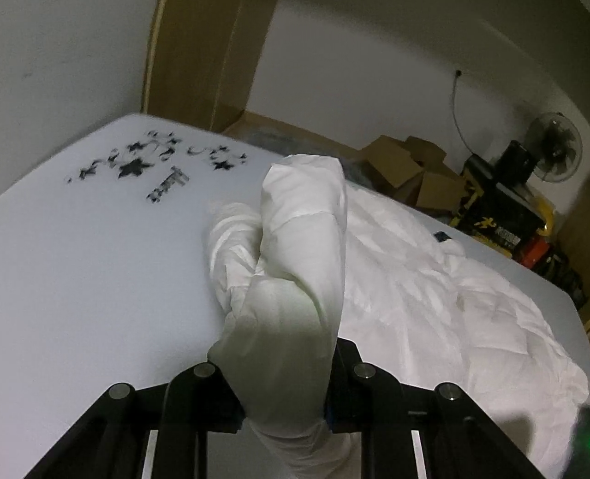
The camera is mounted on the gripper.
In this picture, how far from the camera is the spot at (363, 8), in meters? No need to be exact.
1.2 m.
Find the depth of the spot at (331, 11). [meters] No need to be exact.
1.2 m.
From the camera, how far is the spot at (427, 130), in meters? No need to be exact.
1.5 m.
